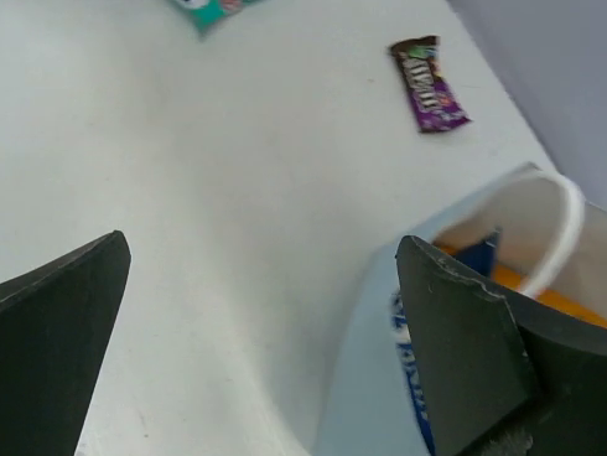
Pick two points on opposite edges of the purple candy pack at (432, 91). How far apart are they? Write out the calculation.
True span ≈ 12.8 cm
Edges: (412, 38), (447, 131)
Apparent span = sqrt((447 - 412)^2 + (131 - 38)^2) = 99 px
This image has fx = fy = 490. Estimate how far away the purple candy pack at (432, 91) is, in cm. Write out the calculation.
Depth = focal length * true span / apparent span = 490 * 12.8 / 99 = 63.4 cm
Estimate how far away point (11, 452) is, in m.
0.087
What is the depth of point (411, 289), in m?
0.137
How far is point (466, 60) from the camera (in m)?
0.639
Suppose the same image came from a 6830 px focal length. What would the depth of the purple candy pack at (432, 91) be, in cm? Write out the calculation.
Depth = focal length * true span / apparent span = 6830 * 12.8 / 99 = 883.1 cm
